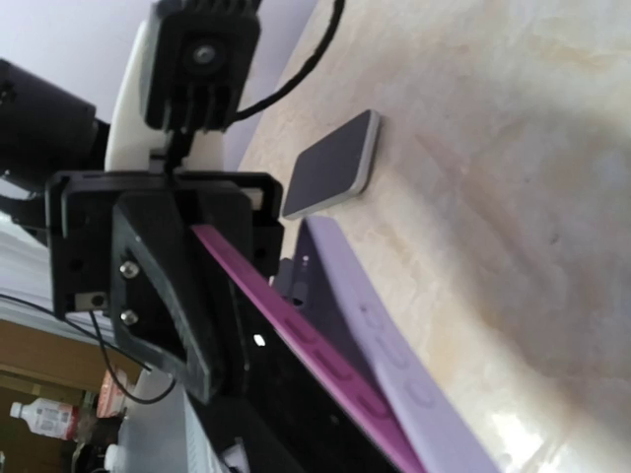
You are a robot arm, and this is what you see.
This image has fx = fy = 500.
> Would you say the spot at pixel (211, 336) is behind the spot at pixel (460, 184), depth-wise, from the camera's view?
no
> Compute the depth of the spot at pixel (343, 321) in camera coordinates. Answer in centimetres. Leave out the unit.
11.1
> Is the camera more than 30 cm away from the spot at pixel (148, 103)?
no
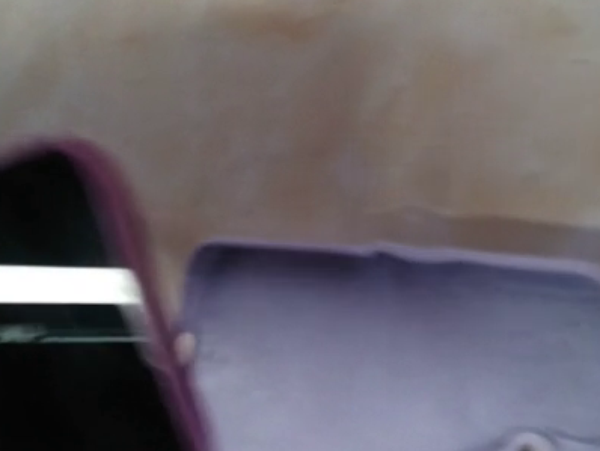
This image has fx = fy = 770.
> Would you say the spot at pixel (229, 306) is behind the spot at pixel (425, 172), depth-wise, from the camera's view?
yes
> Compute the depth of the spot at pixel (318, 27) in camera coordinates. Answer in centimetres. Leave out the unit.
24.3
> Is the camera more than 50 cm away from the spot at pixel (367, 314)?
no
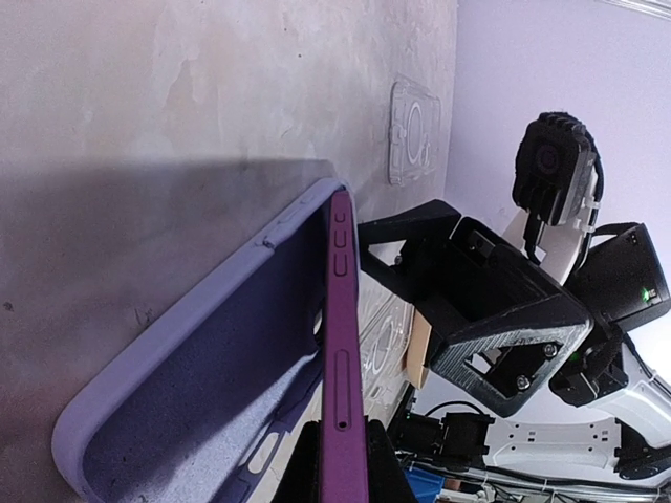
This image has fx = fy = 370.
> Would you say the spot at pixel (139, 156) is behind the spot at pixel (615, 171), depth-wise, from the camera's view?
no
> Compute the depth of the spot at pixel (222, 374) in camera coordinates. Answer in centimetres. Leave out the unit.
10.9
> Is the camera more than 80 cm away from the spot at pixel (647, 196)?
no
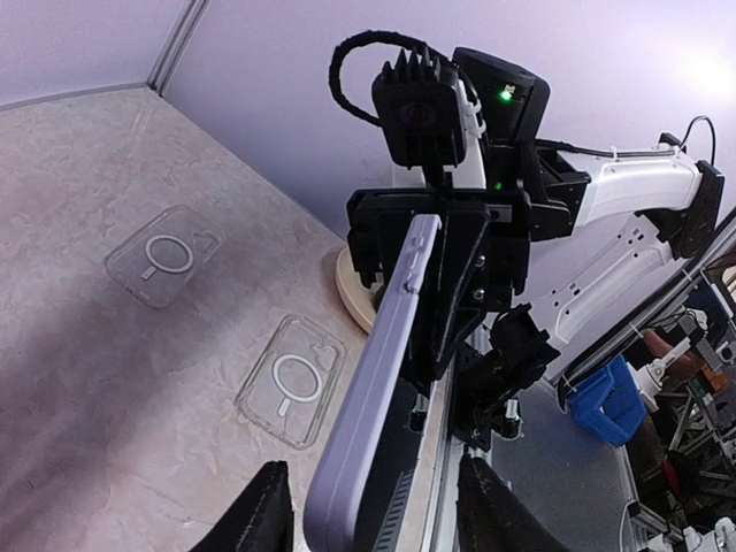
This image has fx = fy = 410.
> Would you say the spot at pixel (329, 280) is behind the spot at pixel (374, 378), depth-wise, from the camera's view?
yes
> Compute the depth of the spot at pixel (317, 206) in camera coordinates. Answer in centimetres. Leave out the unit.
72.5
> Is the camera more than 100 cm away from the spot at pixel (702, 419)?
yes
